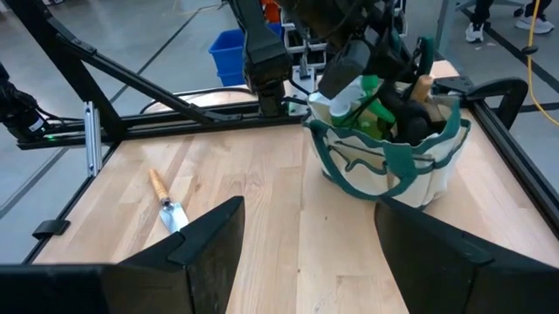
(1) Suppose I rotate this shot 90° counterclockwise to make it portrait. Will the wooden handle @ [424, 84] sit lower or higher in the frame than the trowel @ [171, 213]?
1) lower
2) higher
Solution: 2) higher
(2) If the true camera distance of the trowel @ [171, 213] were mistakenly recorded as the distance of the wooden handle @ [424, 84], would the recorded value for the wooden handle @ [424, 84] be too high or too low?
1) too high
2) too low
Solution: 1) too high
(3) Lowering the maximum range of a depth filter until one of the trowel @ [171, 213] or the wooden handle @ [424, 84] is dropped, which goes first?
1) the trowel
2) the wooden handle
Solution: 1) the trowel
(4) If the photo were rotated 90 degrees clockwise, would the trowel @ [171, 213] appear above or below the wooden handle @ [424, 84]?
1) below
2) above
Solution: 2) above
(5) Going from the bottom of the image toward the top, which do you get to later: the wooden handle @ [424, 84] or the trowel @ [171, 213]?
1) the trowel
2) the wooden handle
Solution: 2) the wooden handle
